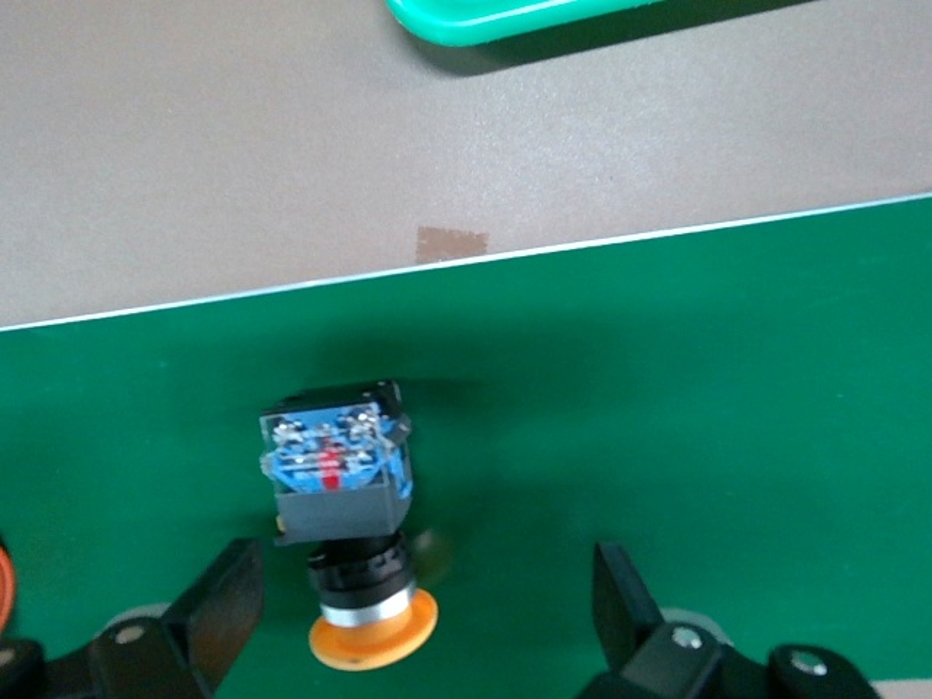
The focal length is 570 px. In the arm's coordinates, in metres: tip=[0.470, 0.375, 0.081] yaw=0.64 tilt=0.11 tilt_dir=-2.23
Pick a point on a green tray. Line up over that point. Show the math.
Green tray: at (452, 22)
Spot straight below the gripper: (440, 531)
Gap right in the picture ~ 0.000 m
Gap up in the picture ~ 0.168 m
Picture right, in the arm's axes = (cos(yaw), sin(yaw)) = (cos(0.64), sin(0.64)) = (0.802, 0.597)
Picture up, in the arm's axes = (-sin(yaw), cos(yaw)) = (-0.597, 0.802)
Move = gap right * picture right + gap up * picture up = 0.000 * (0.802, 0.597) + 0.168 * (-0.597, 0.802) = (-0.100, 0.135) m
Goal = tip + move = (0.470, 0.375) + (-0.100, 0.135) = (0.370, 0.510) m
Distance to move = sqrt((-0.100)**2 + 0.135**2) = 0.168 m
Lined up already (within 0.02 m)? 0.168 >= 0.02, so no
